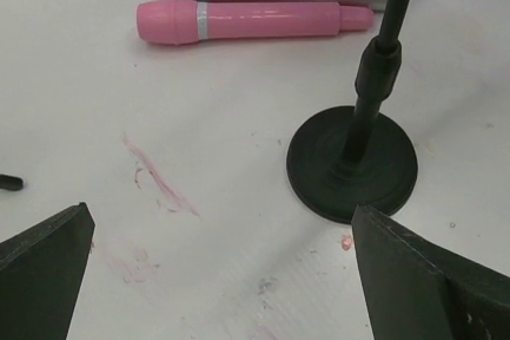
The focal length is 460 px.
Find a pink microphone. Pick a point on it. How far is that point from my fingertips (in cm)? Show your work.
Where the fingertips would meet: at (221, 218), depth ~ 14.9 cm
Pink microphone: at (169, 21), depth ~ 44.9 cm
Ahead = object depth - fingertip depth = 44.9 - 14.9 = 30.0 cm
Right of the fingertips ~ -6.4 cm
Down from the fingertips ~ -15.3 cm
Total distance = sqrt(ahead**2 + right**2 + down**2) = sqrt(30.0**2 + (-6.4)**2 + (-15.3)**2) = 34.3 cm
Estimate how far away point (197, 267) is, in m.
0.366
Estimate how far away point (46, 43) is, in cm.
49.5
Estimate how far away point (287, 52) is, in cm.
46.7
